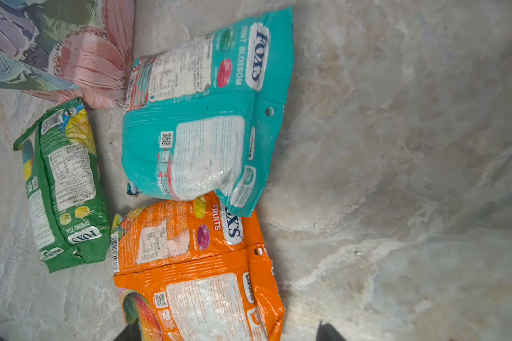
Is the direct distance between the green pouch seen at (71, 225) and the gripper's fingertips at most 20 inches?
yes
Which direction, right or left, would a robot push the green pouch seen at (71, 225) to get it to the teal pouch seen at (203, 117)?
right
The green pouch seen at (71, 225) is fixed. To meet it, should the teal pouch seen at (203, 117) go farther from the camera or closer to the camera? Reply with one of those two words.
farther
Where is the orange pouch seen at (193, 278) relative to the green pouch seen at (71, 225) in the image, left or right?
right
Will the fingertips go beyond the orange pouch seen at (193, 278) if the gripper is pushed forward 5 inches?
yes
